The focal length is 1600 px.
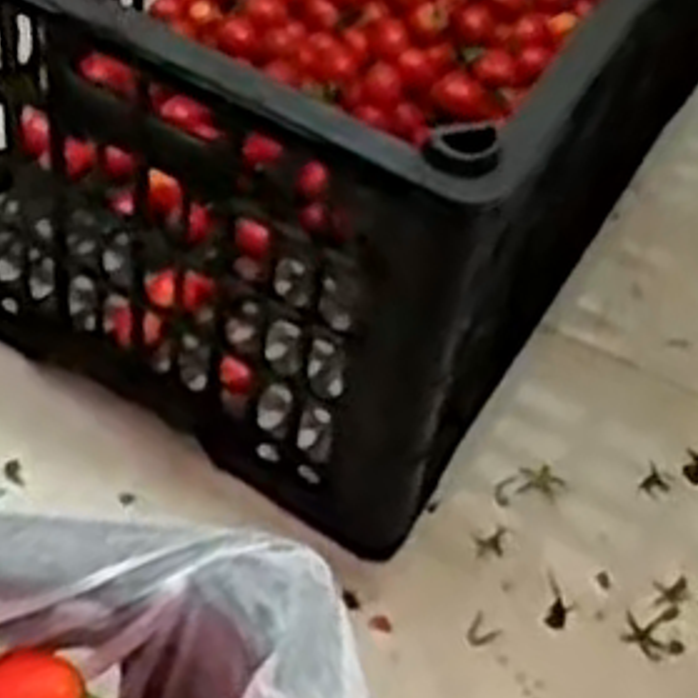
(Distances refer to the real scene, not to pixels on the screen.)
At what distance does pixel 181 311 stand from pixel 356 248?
0.147m

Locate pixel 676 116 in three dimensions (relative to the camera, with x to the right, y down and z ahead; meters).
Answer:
(0.204, -0.145, 1.000)

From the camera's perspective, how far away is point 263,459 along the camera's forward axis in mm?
824

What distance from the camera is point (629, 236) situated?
948 mm

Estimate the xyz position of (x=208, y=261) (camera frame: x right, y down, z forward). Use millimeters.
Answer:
(-65, -40, 737)

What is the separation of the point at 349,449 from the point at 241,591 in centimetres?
38.5

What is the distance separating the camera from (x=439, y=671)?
778mm

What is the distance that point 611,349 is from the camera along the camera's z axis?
0.903 metres

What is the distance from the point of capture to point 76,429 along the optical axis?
2.733 feet

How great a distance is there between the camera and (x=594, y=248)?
93.9 cm

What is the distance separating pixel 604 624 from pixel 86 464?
27.0cm

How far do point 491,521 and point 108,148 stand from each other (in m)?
0.276

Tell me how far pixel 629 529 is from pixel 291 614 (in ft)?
1.554

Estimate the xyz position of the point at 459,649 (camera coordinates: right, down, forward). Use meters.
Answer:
(0.052, 0.143, 0.788)

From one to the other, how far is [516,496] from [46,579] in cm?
46.7

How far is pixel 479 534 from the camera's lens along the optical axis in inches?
32.27

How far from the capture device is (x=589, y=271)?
93.0cm

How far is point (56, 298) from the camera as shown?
82.7 cm
